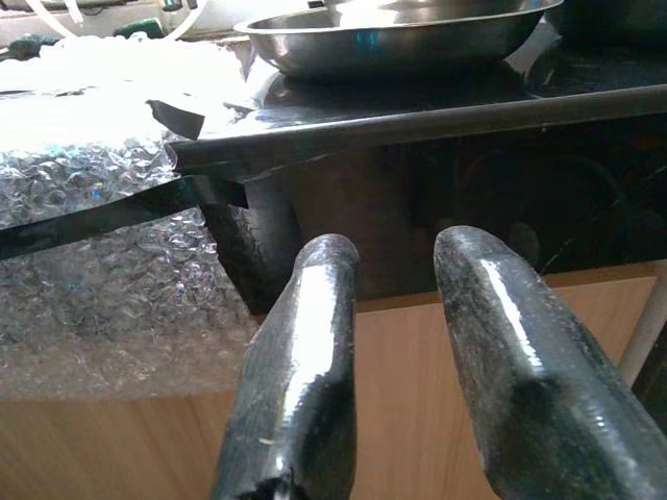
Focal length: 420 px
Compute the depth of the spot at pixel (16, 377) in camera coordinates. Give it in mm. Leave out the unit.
198
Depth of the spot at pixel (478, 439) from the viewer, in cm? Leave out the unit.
6.7
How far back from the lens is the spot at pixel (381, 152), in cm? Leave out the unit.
19.2
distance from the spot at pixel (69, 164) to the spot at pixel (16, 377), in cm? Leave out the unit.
11.2
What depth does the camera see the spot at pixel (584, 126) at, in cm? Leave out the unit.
19.8
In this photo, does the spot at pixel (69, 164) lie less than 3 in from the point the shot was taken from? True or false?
false
